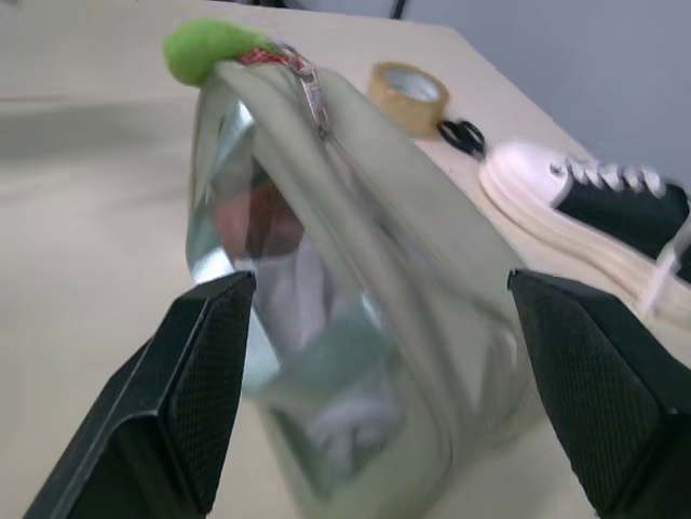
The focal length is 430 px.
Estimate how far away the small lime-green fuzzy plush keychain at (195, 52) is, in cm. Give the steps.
Physical span ≈ 4.8 cm
Edge pixels: (167, 66), (246, 29)
Span in the image = sqrt((246 - 167)^2 + (66 - 29)^2) = 87 px
Distance from the camera = focal length * physical span / span in the image = 430 * 4.8 / 87 = 23.7 cm
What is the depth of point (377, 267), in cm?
14.8
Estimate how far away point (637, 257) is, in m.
0.41
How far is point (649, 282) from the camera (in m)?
0.42
